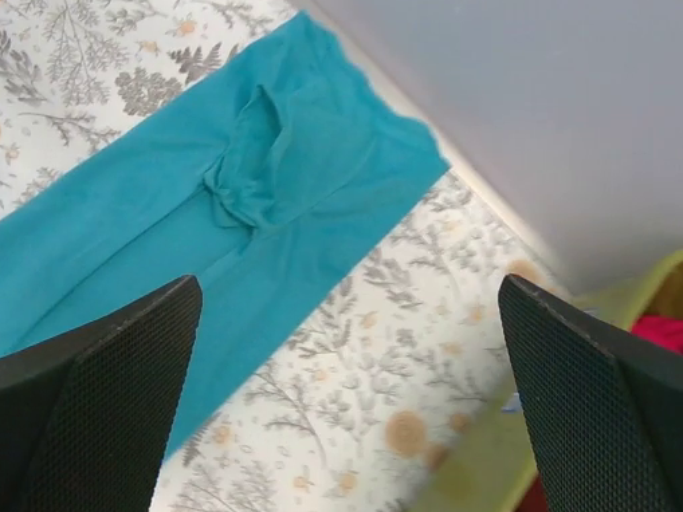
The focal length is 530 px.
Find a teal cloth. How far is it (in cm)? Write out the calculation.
Location: (270, 176)
Opposite edges: (101, 151), (257, 368)
Size in pixels = √((257 - 101)² + (368 - 151)²) = 267 px
Physical size ≈ 23.9 cm
Depth = focal length · physical size / size in pixels = 530 · 23.9 / 267 = 47.4 cm
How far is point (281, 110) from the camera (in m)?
0.50
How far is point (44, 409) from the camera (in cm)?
7.5
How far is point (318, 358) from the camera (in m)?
0.48
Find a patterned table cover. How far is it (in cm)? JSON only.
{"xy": [77, 6], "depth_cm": 51.2}
